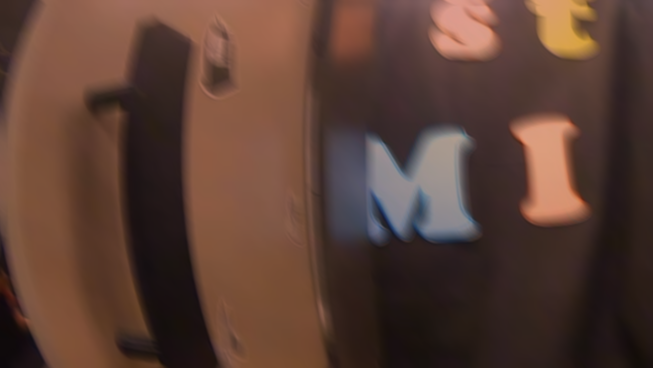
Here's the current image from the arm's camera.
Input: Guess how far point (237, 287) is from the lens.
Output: Roughly 0.239 metres.
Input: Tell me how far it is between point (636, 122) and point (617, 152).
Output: Roughly 0.106 metres.
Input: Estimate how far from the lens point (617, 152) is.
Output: Roughly 0.789 metres.
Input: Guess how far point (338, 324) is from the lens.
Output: Roughly 0.435 metres.
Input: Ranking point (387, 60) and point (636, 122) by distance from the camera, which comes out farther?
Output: Point (387, 60).
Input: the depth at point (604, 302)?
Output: Roughly 0.746 metres.
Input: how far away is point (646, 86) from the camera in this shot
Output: Roughly 0.744 metres.
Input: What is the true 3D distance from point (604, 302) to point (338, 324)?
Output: Roughly 0.742 metres.
